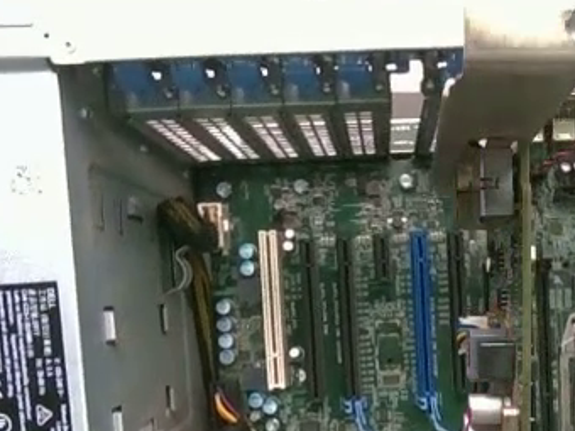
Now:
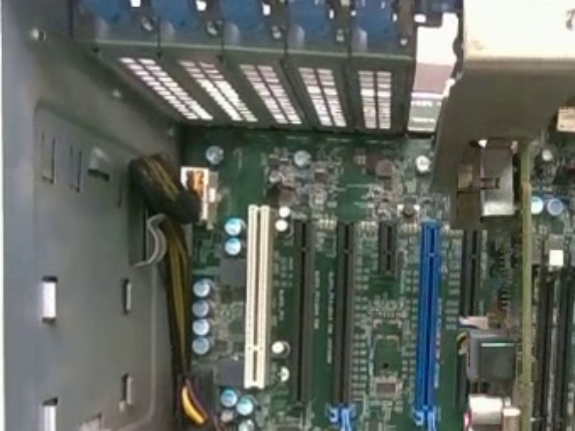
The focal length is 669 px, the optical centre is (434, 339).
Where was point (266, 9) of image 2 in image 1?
[264, 71]
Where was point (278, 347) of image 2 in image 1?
[294, 352]
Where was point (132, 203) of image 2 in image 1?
[162, 239]
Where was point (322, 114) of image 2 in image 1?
[315, 147]
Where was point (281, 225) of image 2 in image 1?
[287, 246]
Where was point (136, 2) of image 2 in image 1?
[157, 76]
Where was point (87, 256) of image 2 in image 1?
[132, 287]
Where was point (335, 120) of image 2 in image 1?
[327, 151]
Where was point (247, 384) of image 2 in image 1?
[271, 386]
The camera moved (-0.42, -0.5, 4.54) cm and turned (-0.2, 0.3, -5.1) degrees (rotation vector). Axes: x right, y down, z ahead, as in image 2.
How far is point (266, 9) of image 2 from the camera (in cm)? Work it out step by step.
Same point in image 1: (264, 71)
Lens distortion: small
Without the rotation = (264, 71) rotated by (0.2, -0.3, 5.1) degrees = (285, 54)
Shift in y = 54 - 9 = 45 px
Pixels from centre = 54 - 339 = -285 px
Depth = (focal length · move down - pixels from centre · move ahead) / shift = (669 · (-0.5) - (-285) · 4.54) / 45 = (-334.5 - (-1293.9)) / 45 = 959.4 / 45 = 21.3 cm
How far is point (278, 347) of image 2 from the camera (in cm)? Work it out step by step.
Same point in image 1: (294, 352)
Lens distortion: small
Without the rotation = (294, 352) rotated by (0.2, -0.3, 5.1) degrees = (290, 337)
Shift in x = 290 - 278 = 12 px
Pixels from centre = 290 - 434 = -144 px
Depth = (focal length · move right - pixels from centre · move ahead) / shift = (669 · (-0.42) - (-144) · 4.54) / 12 = (-280.98 - (-653.76)) / 12 = 372.78 / 12 = 31.1 cm
